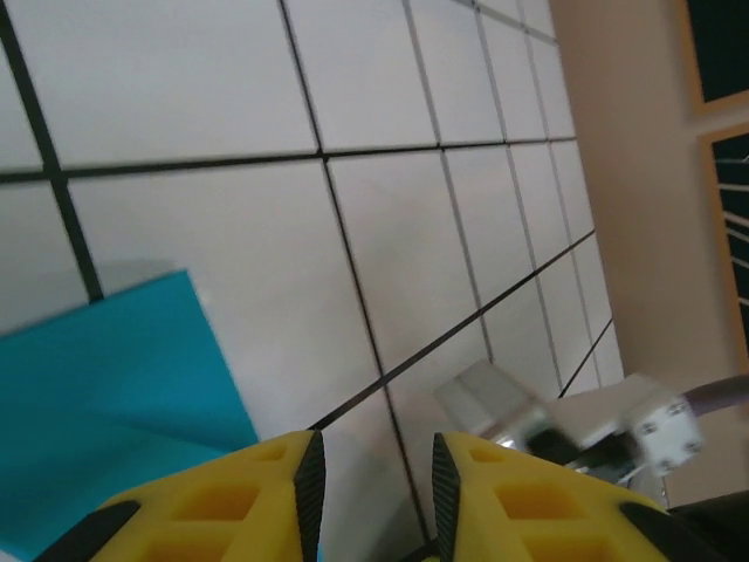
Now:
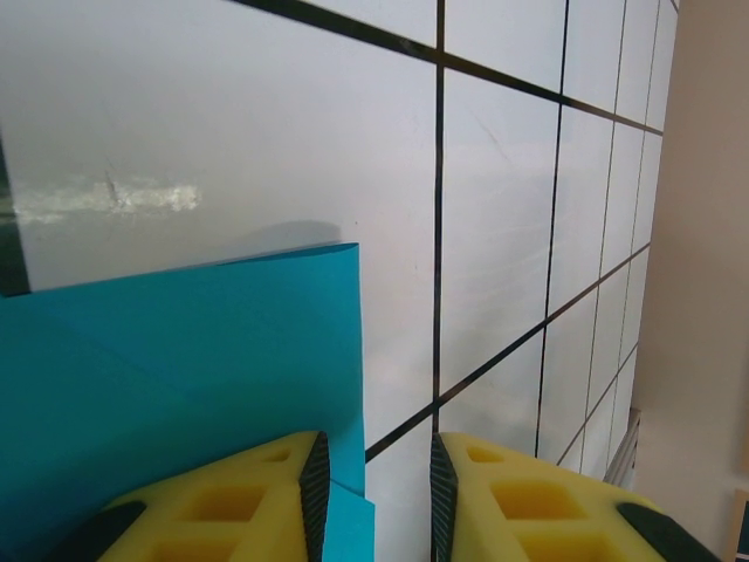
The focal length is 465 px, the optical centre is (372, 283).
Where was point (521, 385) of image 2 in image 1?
[469, 364]
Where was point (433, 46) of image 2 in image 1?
[313, 151]
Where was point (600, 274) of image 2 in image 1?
[535, 266]
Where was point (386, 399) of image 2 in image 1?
[338, 377]
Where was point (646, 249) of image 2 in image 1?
[591, 237]
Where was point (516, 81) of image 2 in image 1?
[392, 148]
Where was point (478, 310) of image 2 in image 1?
[403, 310]
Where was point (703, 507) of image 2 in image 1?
[728, 460]
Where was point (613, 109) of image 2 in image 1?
[503, 137]
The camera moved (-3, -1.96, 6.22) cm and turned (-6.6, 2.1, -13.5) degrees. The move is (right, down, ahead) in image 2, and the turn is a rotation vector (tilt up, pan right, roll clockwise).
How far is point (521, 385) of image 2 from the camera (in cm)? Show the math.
In image 1: (469, 364)
Lens distortion: small
Without the rotation = (469, 364) rotated by (6.6, -2.1, 13.5) degrees = (435, 328)
Parallax in x = 435 − 521 = -86 px
Pixels from centre = 435 − 372 = 63 px
Depth = (focal length × move right − pixels from centre × move ahead) / parallax = (465 × (-3) − 63 × 6.22) / (-86) = (-1395 − 391.86) / (-86) = -1786.86 / (-86) = 20.8 cm
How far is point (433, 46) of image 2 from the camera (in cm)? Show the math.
In image 1: (313, 151)
Lens distortion: small
Without the rotation = (313, 151) rotated by (6.6, -2.1, 13.5) degrees = (333, 78)
Parallax in x = 333 − 433 = -100 px
Pixels from centre = 333 − 372 = -39 px
Depth = (focal length × move right − pixels from centre × move ahead) / parallax = (465 × (-3) − (-39) × 6.22) / (-100) = (-1395 − (-242.58)) / (-100) = -1152.42 / (-100) = 11.5 cm
